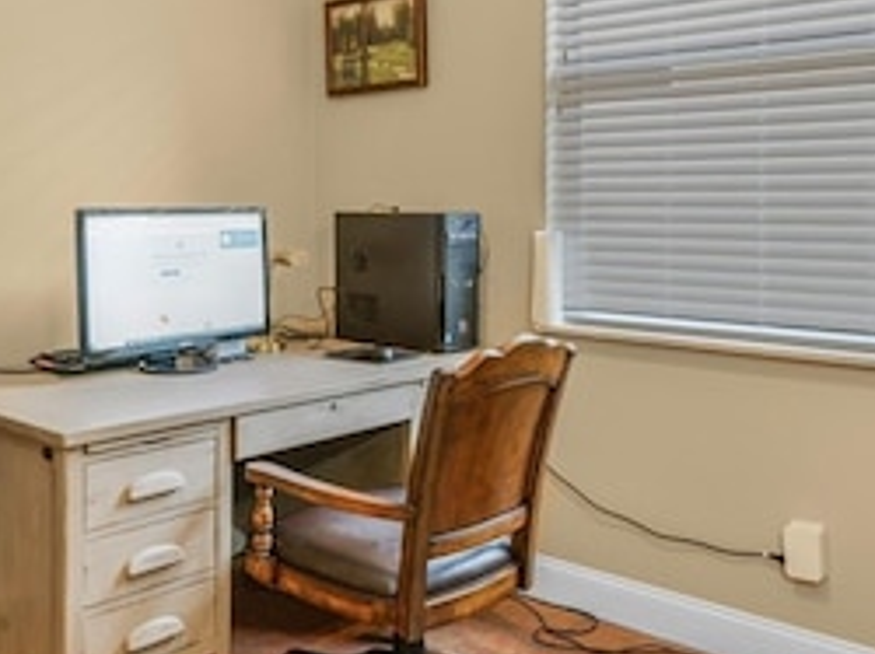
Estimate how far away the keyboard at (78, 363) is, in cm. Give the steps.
Endpoints: (29, 361), (139, 361)
Real span ≈ 29.1 cm
Span in the image = 139 - 29 = 110 px
Focal length ≈ 990 px
Distance = focal length × real span / span in the image = 990 × 29.1 / 110 = 261.9 cm
